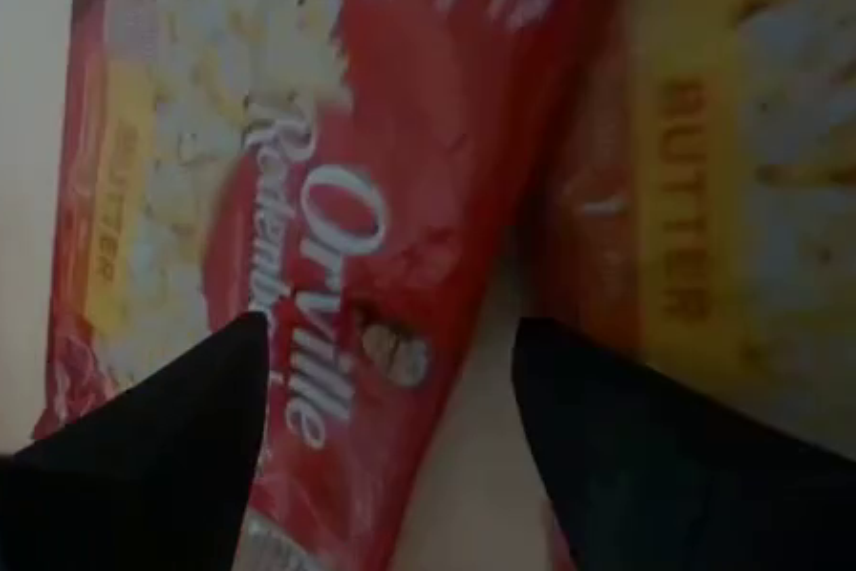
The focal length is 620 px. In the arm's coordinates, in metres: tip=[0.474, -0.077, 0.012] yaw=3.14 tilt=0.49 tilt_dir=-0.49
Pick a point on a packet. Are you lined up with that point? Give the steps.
Packet: at (742, 226)
Spot straight below the gripper: (401, 345)
Offset right in the image ≈ 0.050 m
Offset up in the image ≈ 0.023 m
Image right, in the arm's axes = (cos(yaw), sin(yaw)) = (cos(3.14), sin(3.14)) = (-1.000, 0.002)
Image up, in the arm's axes = (-sin(yaw), cos(yaw)) = (-0.002, -1.000)
Move = offset right × image right + offset up × image up = 0.050 × (-1.000, 0.002) + 0.023 × (-0.002, -1.000) = (-0.050, -0.023) m
New position = tip + move = (0.474, -0.077) + (-0.050, -0.023) = (0.424, -0.100) m
Length of the move = √((-0.050)² + (-0.023)²) = 0.055 m
Lined up (within 0.02 m)? 0.055 ≥ 0.02, so no
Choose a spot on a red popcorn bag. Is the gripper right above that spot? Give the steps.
Red popcorn bag: at (325, 54)
Spot straight below the gripper: (401, 345)
Offset right in the image ≈ -0.011 m
Offset up in the image ≈ 0.050 m
Image right, in the arm's axes = (cos(yaw), sin(yaw)) = (cos(3.14), sin(3.14)) = (-1.000, 0.002)
Image up, in the arm's axes = (-sin(yaw), cos(yaw)) = (-0.002, -1.000)
Move = offset right × image right + offset up × image up = -0.011 × (-1.000, 0.002) + 0.050 × (-0.002, -1.000) = (0.011, -0.050) m
New position = tip + move = (0.474, -0.077) + (0.011, -0.050) = (0.485, -0.127) m
Length of the move = √(0.011² + (-0.050)²) = 0.051 m
Lined up (within 0.02 m)? 0.051 ≥ 0.02, so no
